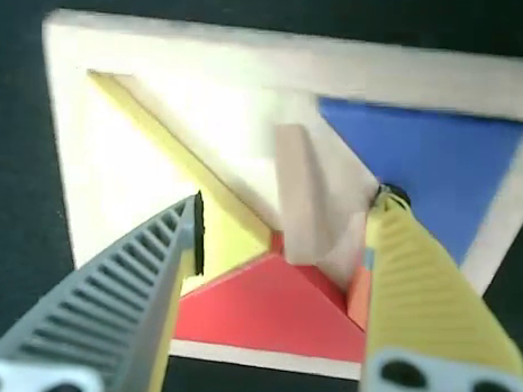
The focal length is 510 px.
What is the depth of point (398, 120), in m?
0.117
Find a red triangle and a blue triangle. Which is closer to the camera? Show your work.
Red triangle: pixel (273, 306), depth ≈ 15.7 cm
Blue triangle: pixel (448, 157), depth ≈ 12.1 cm
Comparison: 12.1 < 15.7
Answer: blue triangle
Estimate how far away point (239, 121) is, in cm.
12.4
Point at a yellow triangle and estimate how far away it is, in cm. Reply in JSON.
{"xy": [237, 236], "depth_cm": 14.1}
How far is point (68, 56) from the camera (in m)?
0.118
